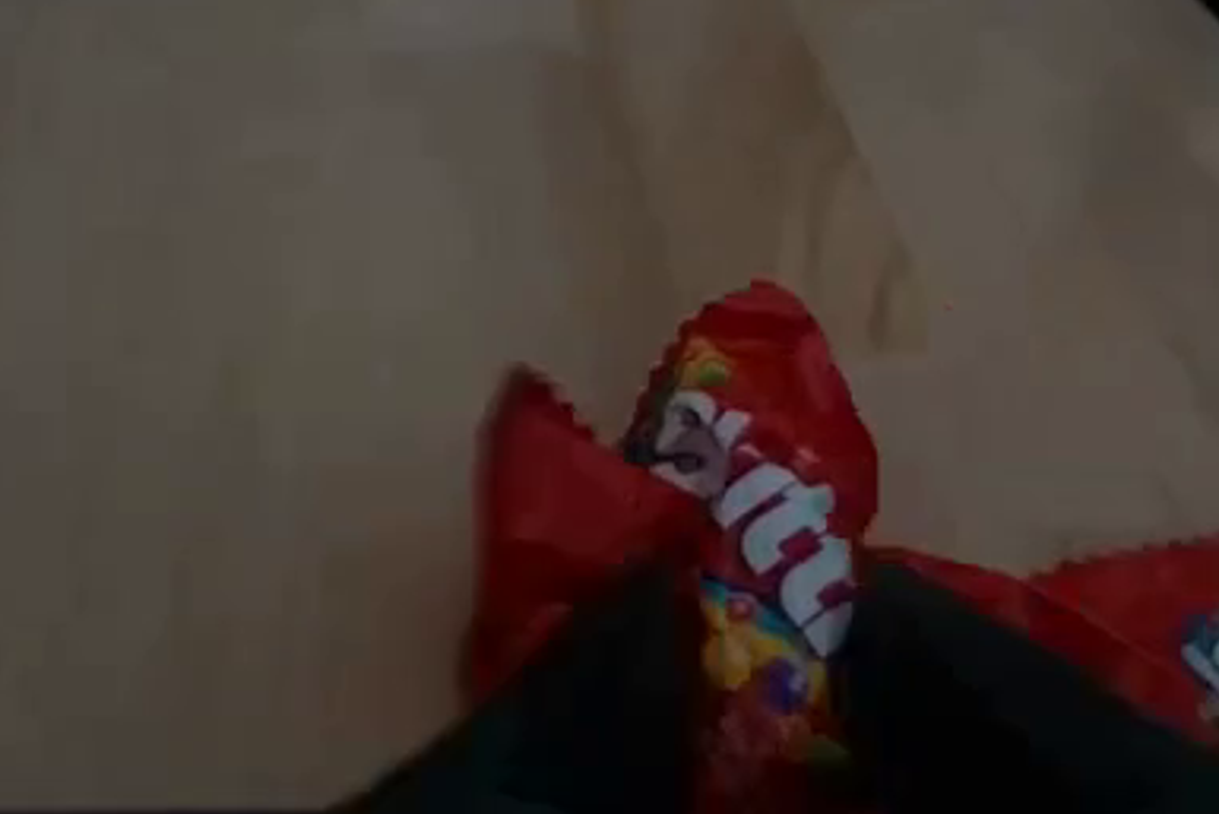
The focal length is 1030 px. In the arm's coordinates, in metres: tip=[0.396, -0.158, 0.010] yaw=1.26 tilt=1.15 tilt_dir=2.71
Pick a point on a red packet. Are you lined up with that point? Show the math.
Red packet: pixel (751, 502)
Where the gripper would land, going straight down: (777, 613)
Offset right in the image ~ -0.006 m
Offset up in the image ~ 0.005 m
Image right, in the arm's axes = (cos(yaw), sin(yaw)) = (cos(1.26), sin(1.26)) = (0.306, 0.952)
Image up, in the arm's axes = (-sin(yaw), cos(yaw)) = (-0.952, 0.306)
Move = offset right * image right + offset up * image up = -0.006 * (0.306, 0.952) + 0.005 * (-0.952, 0.306) = (-0.007, -0.004) m
Goal = tip + move = (0.396, -0.158) + (-0.007, -0.004) = (0.389, -0.162) m
Length of the move = sqrt((-0.007)**2 + (-0.004)**2) = 0.008 m
Lined up (within 0.02 m)? 0.008 < 0.02, so yes
